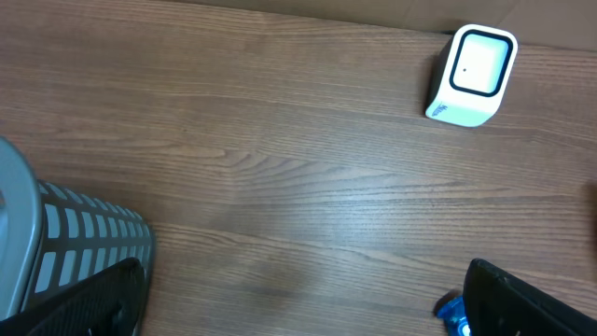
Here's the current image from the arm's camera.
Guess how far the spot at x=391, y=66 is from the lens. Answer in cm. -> From where the picture was taken, the spot at x=391, y=66 is about 50.2 centimeters away.
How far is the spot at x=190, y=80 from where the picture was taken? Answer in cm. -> The range from the camera to the spot at x=190, y=80 is 49.7 centimeters.
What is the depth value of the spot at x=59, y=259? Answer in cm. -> In camera coordinates, the spot at x=59, y=259 has a depth of 22.7 centimeters.
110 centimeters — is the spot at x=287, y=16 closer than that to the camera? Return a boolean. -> True
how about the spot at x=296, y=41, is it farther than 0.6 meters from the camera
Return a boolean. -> False
